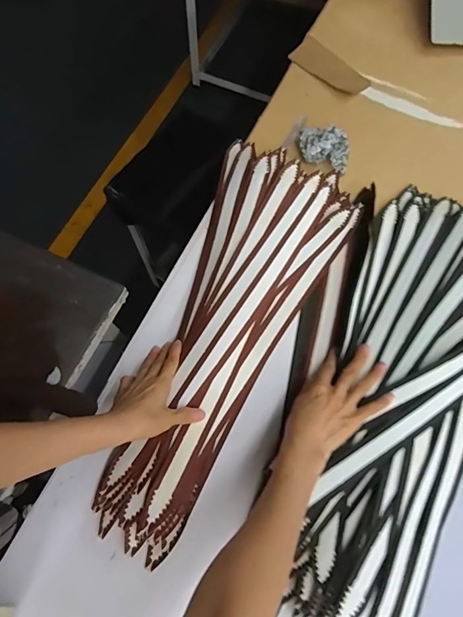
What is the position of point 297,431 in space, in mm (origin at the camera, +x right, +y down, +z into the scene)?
(81, 152, 464)

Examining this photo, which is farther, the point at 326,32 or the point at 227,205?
the point at 326,32

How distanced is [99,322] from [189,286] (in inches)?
7.31

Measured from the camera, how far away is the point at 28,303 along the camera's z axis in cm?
44.9

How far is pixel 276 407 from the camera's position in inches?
21.10

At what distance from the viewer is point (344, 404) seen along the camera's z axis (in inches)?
19.33

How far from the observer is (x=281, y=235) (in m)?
0.59

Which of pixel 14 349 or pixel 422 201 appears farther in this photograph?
pixel 422 201

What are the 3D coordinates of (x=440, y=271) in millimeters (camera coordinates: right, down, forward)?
(323, -56, 580)

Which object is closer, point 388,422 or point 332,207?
point 388,422

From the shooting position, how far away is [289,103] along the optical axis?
0.72 metres

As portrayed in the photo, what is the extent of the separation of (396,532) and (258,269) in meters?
0.38

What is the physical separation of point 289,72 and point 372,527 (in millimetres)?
788

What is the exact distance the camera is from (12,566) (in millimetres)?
457

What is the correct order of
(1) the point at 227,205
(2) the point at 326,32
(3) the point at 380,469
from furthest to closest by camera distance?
1. (2) the point at 326,32
2. (1) the point at 227,205
3. (3) the point at 380,469

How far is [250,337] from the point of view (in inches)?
21.51

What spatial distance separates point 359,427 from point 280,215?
337 mm

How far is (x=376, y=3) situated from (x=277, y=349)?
825 mm

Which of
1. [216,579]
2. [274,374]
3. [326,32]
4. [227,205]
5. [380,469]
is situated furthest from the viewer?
[326,32]

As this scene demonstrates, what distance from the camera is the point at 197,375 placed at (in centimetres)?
50.3

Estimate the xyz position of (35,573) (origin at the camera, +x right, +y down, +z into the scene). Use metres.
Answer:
(-0.237, 0.322, 0.457)

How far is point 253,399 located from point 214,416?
0.07m

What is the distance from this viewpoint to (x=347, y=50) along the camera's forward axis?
787mm
